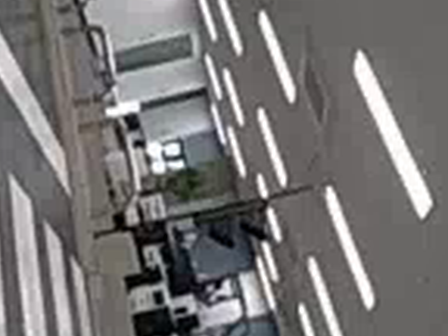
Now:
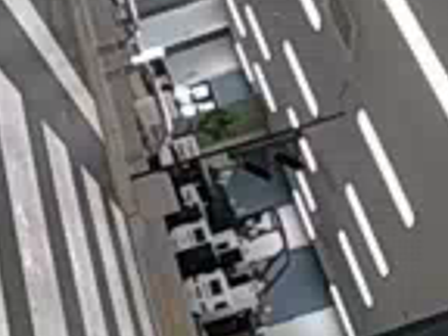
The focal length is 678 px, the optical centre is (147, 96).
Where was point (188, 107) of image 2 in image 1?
[158, 163]
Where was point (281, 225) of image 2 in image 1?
[242, 293]
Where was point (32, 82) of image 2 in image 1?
[2, 130]
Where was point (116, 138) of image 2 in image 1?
[83, 194]
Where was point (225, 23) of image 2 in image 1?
[203, 84]
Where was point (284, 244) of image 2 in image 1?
[243, 312]
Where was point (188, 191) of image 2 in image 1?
[150, 252]
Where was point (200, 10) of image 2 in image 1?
[179, 69]
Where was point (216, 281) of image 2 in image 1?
out of view
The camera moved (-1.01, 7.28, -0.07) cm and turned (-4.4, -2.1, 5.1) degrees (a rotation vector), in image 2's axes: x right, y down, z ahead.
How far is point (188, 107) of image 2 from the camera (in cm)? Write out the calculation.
Match in image 1: (158, 163)
Lens distortion: small
Corrected for the turn = (158, 163) rotated by (4.4, 2.1, -5.1) degrees = (186, 108)
Disparity in x = 186 - 188 = -2 px, too small to triangulate
Depth ≈ 884.1 cm
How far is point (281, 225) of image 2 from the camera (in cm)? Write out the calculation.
Match in image 1: (242, 293)
Lens distortion: small
Corrected for the turn = (242, 293) rotated by (4.4, 2.1, -5.1) degrees = (280, 229)
Disparity in y = 229 - 225 = 4 px, too small to triangulate
Depth ≈ 1056.1 cm
